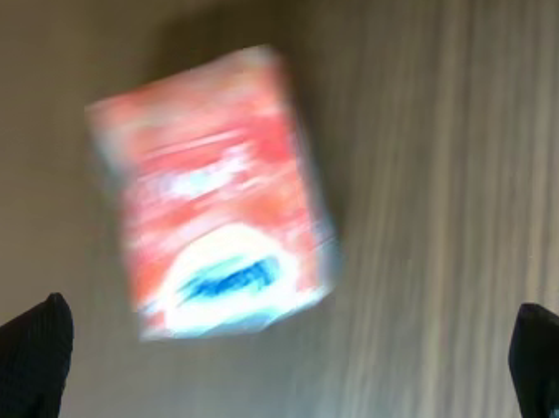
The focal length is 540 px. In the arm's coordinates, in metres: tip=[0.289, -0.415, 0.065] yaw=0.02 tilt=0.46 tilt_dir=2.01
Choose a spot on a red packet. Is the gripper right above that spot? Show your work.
Red packet: pixel (227, 232)
Spot straight below the gripper: (338, 242)
Error right in the image ≈ -0.028 m
Error up in the image ≈ 0.007 m
Image right, in the arm's axes = (cos(yaw), sin(yaw)) = (cos(0.02), sin(0.02)) = (1.000, 0.020)
Image up, in the arm's axes = (-sin(yaw), cos(yaw)) = (-0.020, 1.000)
Move = error right × image right + error up × image up = -0.028 × (1.000, 0.020) + 0.007 × (-0.020, 1.000) = (-0.028, 0.006) m
Target = tip + move = (0.289, -0.415) + (-0.028, 0.006) = (0.261, -0.409) m
Length of the move = √((-0.028)² + 0.006²) = 0.029 m
Lined up (within 0.02 m)? 0.029 ≥ 0.02, so no
